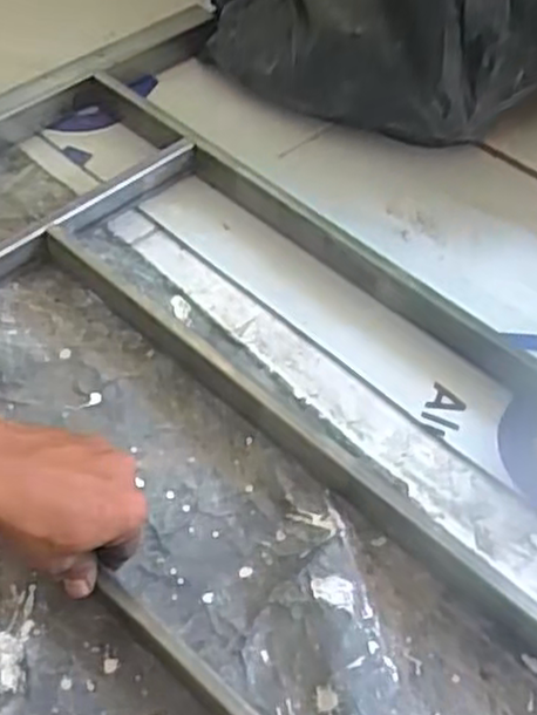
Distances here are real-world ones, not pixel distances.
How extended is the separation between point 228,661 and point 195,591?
0.176 feet

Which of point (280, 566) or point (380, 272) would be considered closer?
point (280, 566)

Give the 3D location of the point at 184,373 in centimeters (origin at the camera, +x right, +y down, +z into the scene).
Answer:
(-6.7, 1.4, 67.0)

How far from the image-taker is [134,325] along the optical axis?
0.69m

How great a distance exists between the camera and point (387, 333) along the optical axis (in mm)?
716

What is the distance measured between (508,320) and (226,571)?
1.123 ft

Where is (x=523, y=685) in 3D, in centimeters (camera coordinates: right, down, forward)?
(16.2, 21.0, 54.1)

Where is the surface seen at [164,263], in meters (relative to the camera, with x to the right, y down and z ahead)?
(-0.094, -0.082, 0.761)

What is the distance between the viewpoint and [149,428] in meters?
0.63

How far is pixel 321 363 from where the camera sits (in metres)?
0.70

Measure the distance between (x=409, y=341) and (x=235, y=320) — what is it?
14.6 cm

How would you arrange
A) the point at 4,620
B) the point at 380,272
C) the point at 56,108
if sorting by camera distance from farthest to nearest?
the point at 56,108, the point at 380,272, the point at 4,620

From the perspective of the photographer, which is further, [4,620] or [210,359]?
[210,359]

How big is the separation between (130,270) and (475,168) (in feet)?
1.15

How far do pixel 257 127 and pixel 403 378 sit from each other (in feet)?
1.12

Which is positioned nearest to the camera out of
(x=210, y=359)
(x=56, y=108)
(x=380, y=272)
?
(x=210, y=359)

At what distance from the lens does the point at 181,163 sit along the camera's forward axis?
2.647 feet

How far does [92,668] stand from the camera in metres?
0.51

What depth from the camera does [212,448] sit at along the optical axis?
2.064 feet

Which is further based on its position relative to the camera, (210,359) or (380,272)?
(380,272)

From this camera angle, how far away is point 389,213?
2.744 ft

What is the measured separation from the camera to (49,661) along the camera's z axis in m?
0.51

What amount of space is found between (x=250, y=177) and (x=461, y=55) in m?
0.21
